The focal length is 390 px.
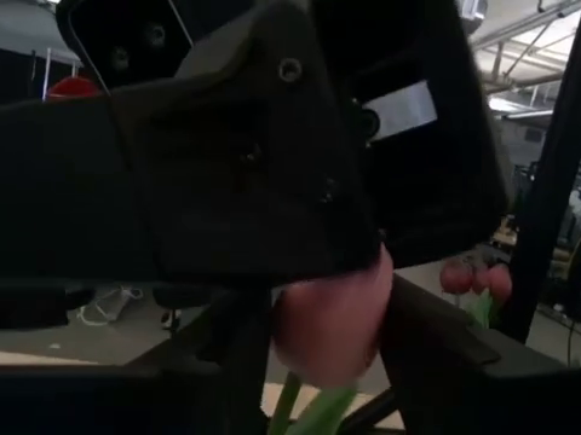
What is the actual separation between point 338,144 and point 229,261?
29mm

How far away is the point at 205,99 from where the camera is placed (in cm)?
6.8

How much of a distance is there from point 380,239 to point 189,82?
49 millimetres

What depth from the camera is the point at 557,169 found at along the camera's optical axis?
1.536 feet

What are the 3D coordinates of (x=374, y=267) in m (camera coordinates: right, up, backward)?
(0.018, -0.011, -0.084)

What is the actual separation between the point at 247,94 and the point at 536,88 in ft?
19.800

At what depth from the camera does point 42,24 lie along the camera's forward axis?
407.8 cm

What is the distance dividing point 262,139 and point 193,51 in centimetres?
2.8

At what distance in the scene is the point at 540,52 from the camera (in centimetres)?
422.7

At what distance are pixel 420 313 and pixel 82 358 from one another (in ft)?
8.030

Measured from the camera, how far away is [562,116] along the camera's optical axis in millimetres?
468

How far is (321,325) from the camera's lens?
8.6 cm

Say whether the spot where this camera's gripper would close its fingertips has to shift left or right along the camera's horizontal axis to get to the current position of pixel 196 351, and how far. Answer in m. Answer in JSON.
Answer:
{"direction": "left", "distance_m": 0.025}

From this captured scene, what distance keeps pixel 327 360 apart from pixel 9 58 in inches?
191.25

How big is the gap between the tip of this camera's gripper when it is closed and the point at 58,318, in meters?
0.092

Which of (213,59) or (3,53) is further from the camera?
(3,53)

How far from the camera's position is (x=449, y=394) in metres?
0.064

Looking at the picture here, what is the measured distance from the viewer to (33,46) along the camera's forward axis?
401.6 cm

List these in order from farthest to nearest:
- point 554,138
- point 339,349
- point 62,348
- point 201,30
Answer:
1. point 62,348
2. point 554,138
3. point 201,30
4. point 339,349

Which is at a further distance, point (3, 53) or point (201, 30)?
point (3, 53)

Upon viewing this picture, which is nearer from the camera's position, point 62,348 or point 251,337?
point 251,337

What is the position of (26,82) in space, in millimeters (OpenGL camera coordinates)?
(-2581, 1317, -3798)

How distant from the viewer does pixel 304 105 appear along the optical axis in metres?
0.073

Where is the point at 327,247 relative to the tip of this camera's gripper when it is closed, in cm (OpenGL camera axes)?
(-0.3, 1.4, 3.2)

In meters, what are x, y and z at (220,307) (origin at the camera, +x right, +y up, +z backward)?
(-0.014, -0.018, -0.079)

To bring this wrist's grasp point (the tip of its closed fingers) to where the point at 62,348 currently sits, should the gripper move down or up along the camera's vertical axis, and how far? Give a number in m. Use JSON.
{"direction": "down", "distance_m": 0.709}

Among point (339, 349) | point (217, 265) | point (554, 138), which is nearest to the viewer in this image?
point (217, 265)
